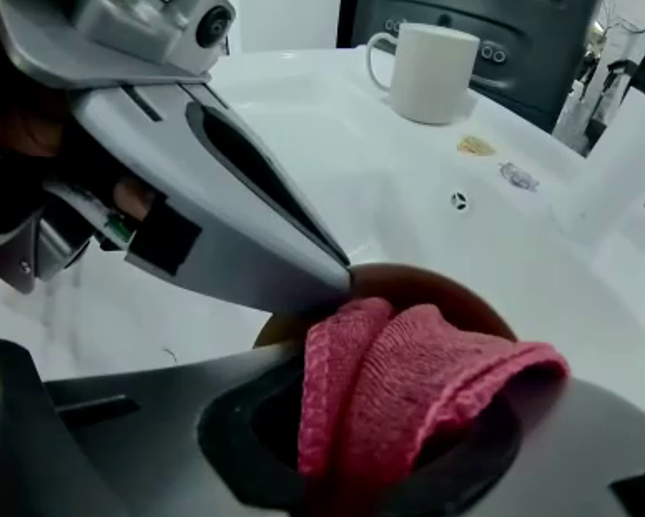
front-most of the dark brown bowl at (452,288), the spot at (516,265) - the dark brown bowl at (452,288)
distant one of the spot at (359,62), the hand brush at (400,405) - not visible
